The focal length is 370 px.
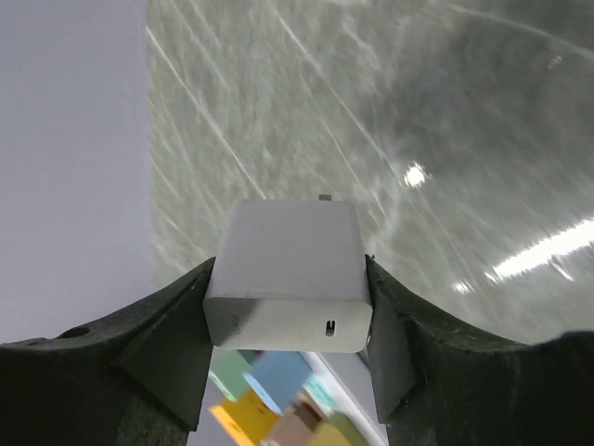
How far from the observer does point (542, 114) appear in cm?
12.6

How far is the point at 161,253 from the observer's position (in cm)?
56.2

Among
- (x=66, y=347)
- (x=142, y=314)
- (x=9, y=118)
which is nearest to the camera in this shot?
(x=66, y=347)

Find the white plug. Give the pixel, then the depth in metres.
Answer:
(288, 273), 0.126 metres

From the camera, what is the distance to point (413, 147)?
0.167 meters

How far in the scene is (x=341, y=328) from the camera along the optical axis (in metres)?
0.124

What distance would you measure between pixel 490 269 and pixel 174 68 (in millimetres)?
245

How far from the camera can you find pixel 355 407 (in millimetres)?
294

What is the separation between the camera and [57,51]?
0.768 feet

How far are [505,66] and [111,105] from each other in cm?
29.5

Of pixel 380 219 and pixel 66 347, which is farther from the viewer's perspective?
pixel 380 219

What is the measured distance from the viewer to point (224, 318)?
12.3 centimetres

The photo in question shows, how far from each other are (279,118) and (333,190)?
5.4 cm

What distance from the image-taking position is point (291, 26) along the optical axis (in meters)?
0.177

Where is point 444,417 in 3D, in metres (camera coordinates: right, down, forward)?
(0.024, 0.034, 0.062)

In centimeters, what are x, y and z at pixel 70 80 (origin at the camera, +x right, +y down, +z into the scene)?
(-16.7, -10.0, 25.7)

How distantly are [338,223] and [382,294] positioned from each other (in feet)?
0.161

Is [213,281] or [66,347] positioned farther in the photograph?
[213,281]
